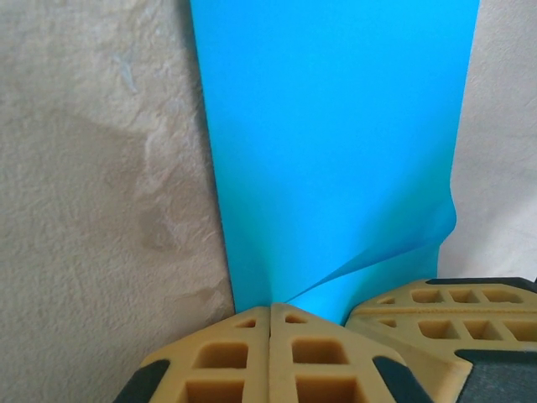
axial distance tip to the paper near (334, 96): 0.6 in
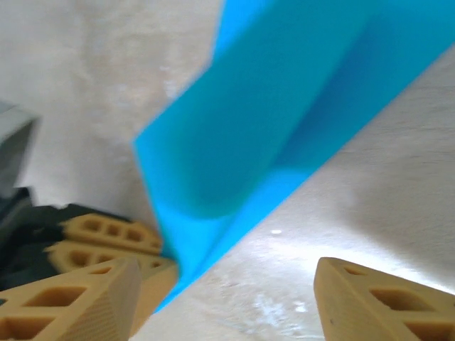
axial distance tip to the blue sheet near (367, 46): 1.1 in
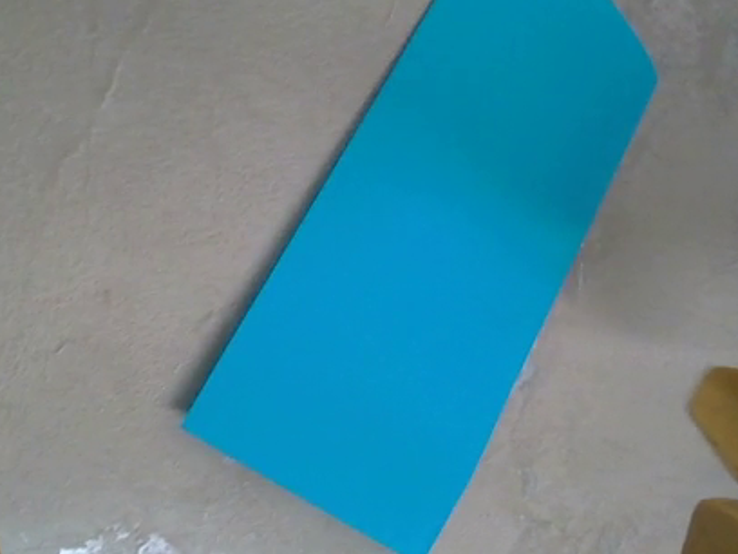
axial distance tip to the teal-blue rectangle near (360, 382): 3.9 in
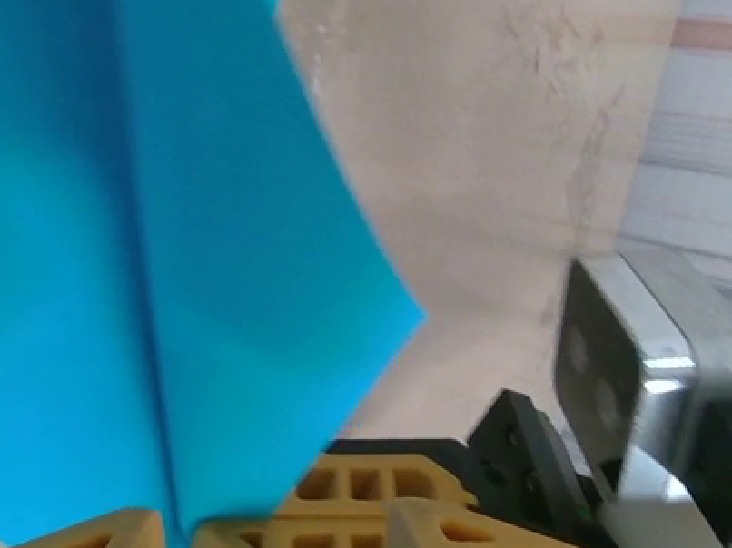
axial distance tip to the paper near (91, 285): 1.7 in
